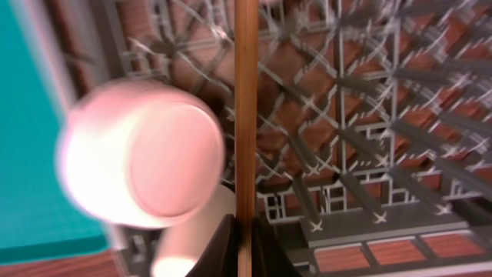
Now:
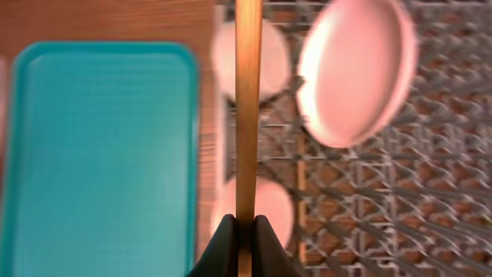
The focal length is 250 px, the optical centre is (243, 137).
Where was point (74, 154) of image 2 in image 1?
out of view
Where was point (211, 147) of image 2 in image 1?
hidden
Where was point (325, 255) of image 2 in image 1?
[291, 177]
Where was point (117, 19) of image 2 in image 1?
out of view
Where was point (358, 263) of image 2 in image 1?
[337, 182]
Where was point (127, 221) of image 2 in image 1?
[15, 170]
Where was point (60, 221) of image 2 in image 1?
out of view
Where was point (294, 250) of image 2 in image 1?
[249, 176]
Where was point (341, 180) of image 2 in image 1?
[311, 68]
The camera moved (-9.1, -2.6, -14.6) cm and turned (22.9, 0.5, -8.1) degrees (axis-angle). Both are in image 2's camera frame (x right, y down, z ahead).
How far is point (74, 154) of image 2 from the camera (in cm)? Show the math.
Same point in image 1: out of view, so can't triangulate
Depth by eye ~ 41.2 cm
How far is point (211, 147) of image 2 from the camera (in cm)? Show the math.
Same point in image 1: hidden, so can't triangulate
Depth by eye ~ 41.4 cm
